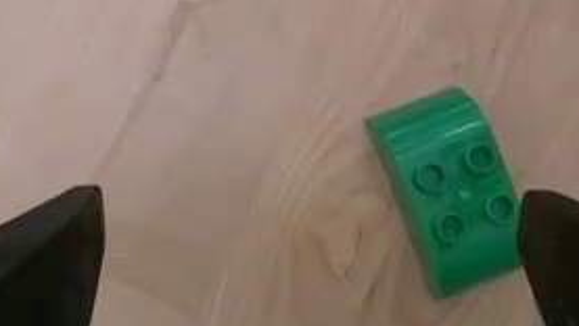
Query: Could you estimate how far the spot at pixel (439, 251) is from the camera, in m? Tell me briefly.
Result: 0.211m, roughly.
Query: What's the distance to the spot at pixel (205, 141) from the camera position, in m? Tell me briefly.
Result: About 0.224m.
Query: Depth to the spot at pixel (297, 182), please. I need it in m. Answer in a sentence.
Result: I'd estimate 0.226m.
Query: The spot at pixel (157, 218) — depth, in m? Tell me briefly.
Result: Looks like 0.221m.
